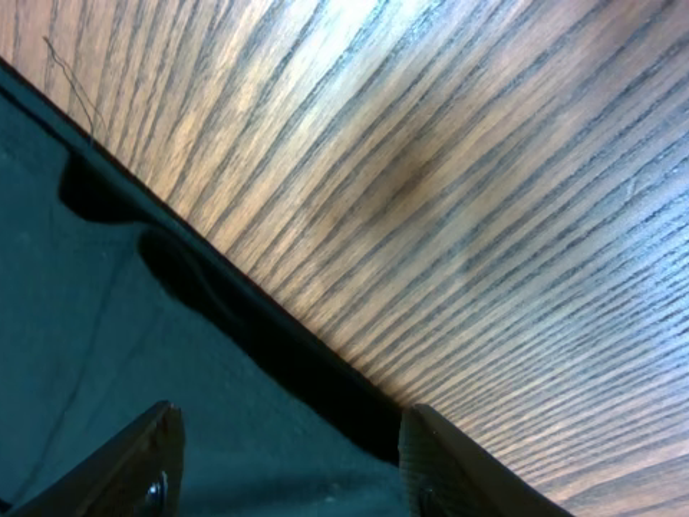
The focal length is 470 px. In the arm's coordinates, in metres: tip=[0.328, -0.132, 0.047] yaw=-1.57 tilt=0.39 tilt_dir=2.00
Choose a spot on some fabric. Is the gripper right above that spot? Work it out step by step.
Fabric: pixel (17, 338)
Spot straight below the gripper: (356, 278)
Error right in the image ≈ -0.170 m
Error up in the image ≈ -0.084 m
Image right, in the arm's axes = (cos(yaw), sin(yaw)) = (cos(-1.57), sin(-1.57)) = (0.001, -1.000)
Image up, in the arm's axes = (-sin(yaw), cos(yaw)) = (1.000, 0.001)
Move = error right * image right + error up * image up = -0.170 * (0.001, -1.000) + (-0.084) * (1.000, 0.001) = (-0.084, 0.170) m
Goal = tip + move = (0.328, -0.132) + (-0.084, 0.170) = (0.244, 0.038) m
Distance to move = sqrt((-0.084)^2 + 0.170^2) = 0.190 m
Lined up (within 0.02 m)? 0.190 >= 0.02, so no
